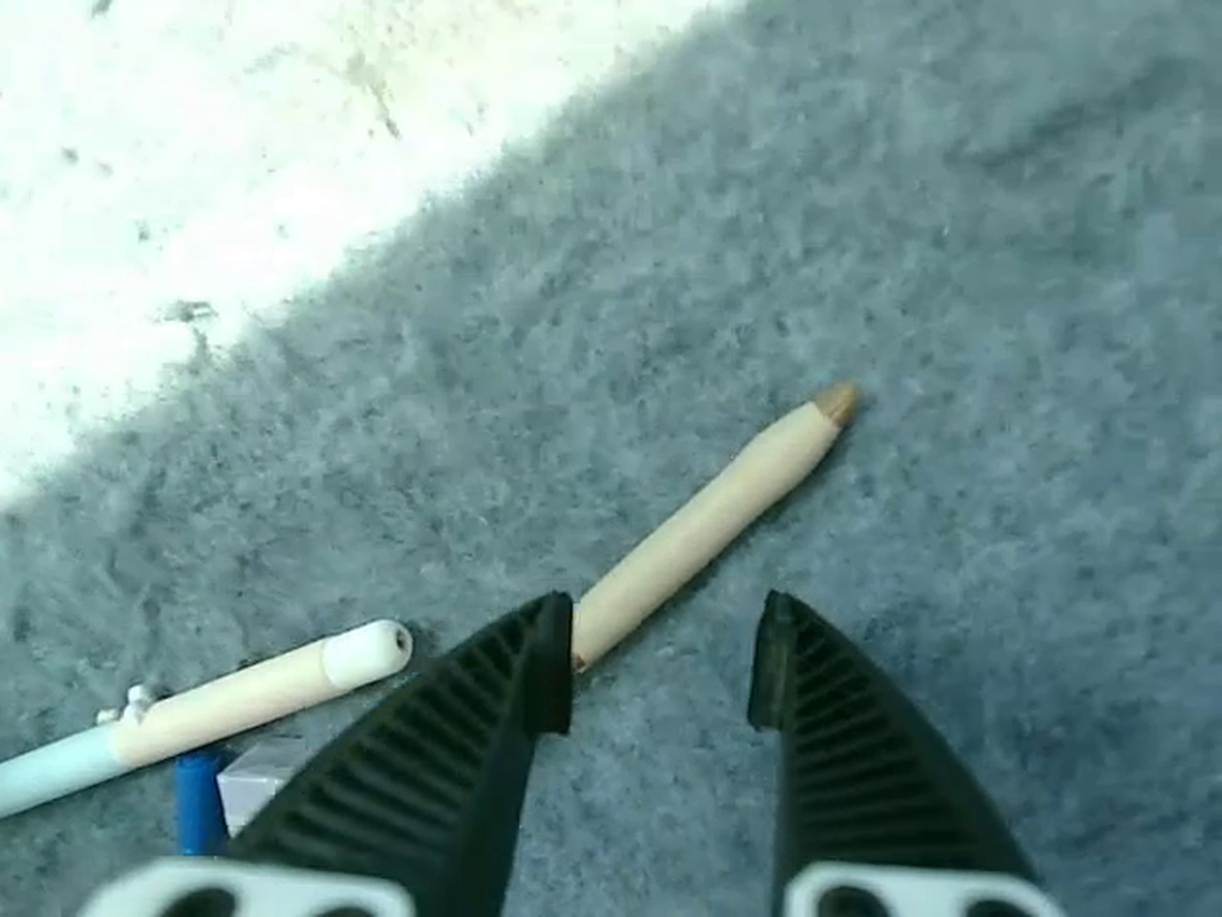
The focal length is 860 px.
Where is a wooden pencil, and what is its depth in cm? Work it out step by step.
Pixel: (718, 514)
Edges: (692, 499), (730, 542)
Size in pixels = sqrt((730 - 692)^2 + (542 - 499)^2) = 57 px
True size ≈ 1.0 cm
Depth = focal length * true size / size in pixels = 860 * 1.0 / 57 = 15.1 cm
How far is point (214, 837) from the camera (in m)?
0.195
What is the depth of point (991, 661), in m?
0.159
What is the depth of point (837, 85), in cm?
14.2
